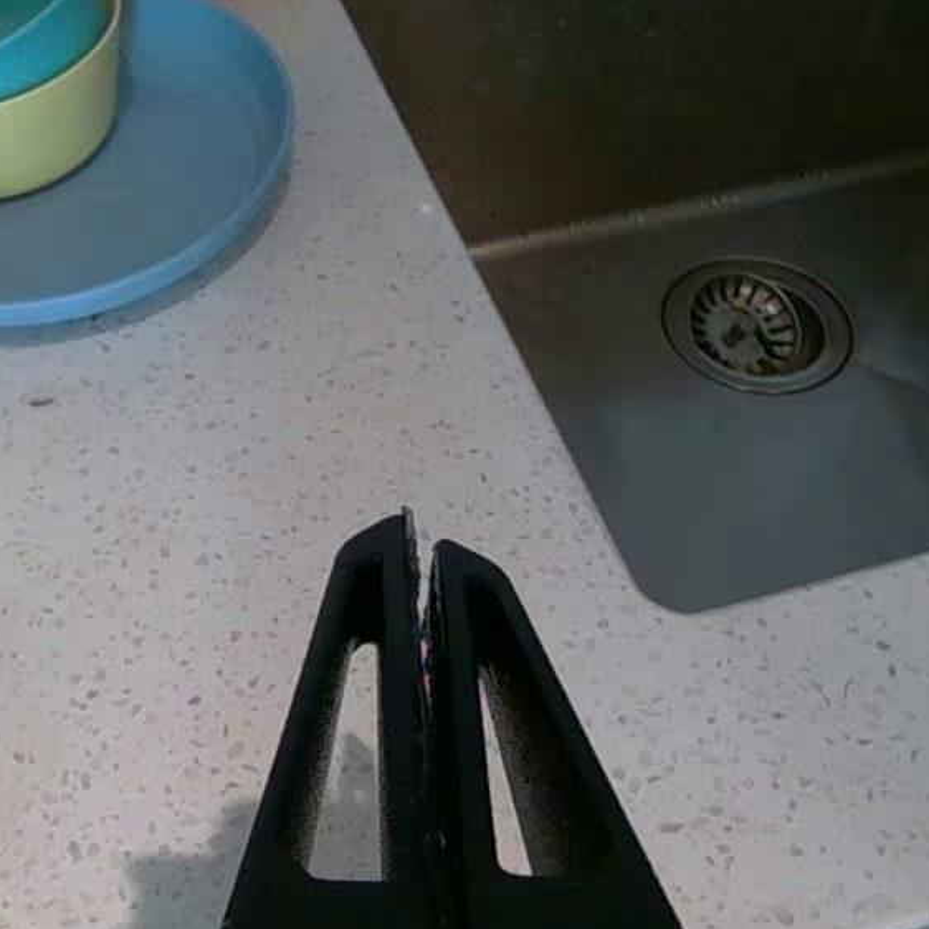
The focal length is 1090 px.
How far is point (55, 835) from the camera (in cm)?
29.5
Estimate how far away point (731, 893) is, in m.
0.282
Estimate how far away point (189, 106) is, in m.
0.449
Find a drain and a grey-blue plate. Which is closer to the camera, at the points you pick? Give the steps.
Drain: at (756, 324), depth ≈ 69.1 cm
Grey-blue plate: at (35, 258), depth ≈ 40.4 cm
Compare the depths: 40.4 < 69.1
Closer to the camera: grey-blue plate
